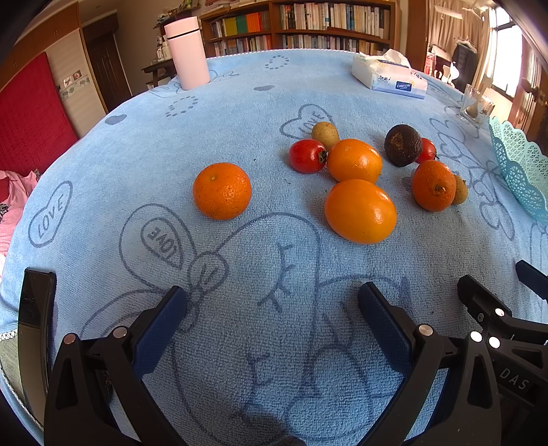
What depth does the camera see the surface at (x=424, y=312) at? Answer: 9.2 cm or so.
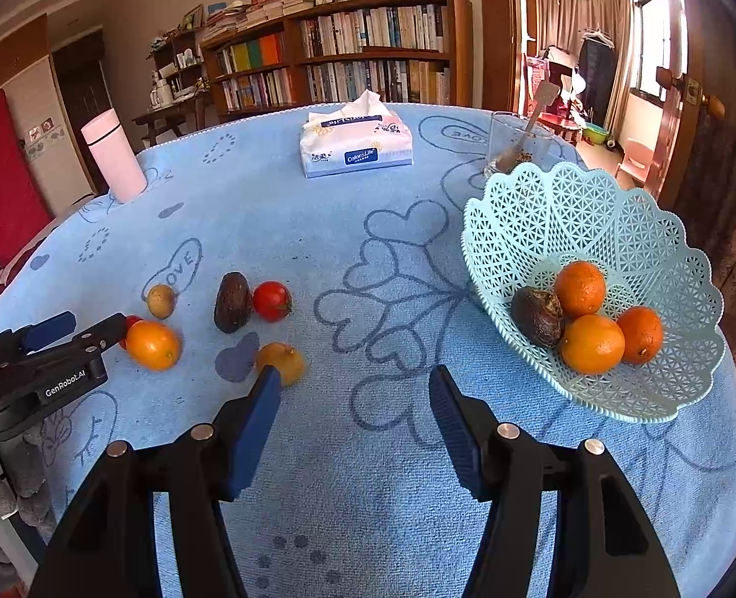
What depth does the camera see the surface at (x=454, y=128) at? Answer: 39.4 cm or so.
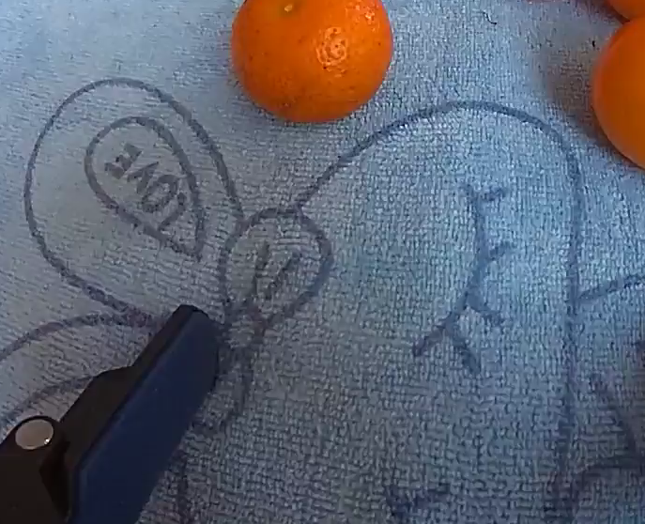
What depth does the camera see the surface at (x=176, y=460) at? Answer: 11.1 cm or so.
